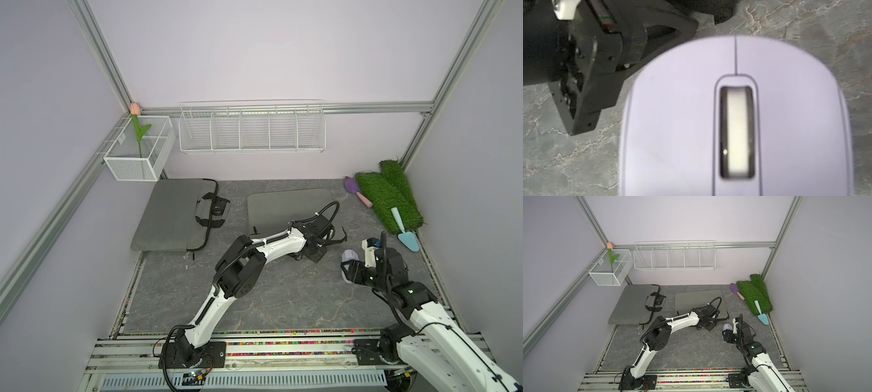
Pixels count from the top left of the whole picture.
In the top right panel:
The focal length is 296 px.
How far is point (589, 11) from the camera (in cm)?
14.1
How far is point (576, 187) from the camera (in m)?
0.268
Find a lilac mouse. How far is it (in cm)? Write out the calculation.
Position in the image: (735, 171)
Edge pixels: (619, 180), (852, 180)
Size in the image = 852 - 619 = 233 px
Actual size: about 5.4 cm
Distance = focal length * actual size / size in the image = 296 * 5.4 / 233 = 6.9 cm
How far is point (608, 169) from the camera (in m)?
0.256
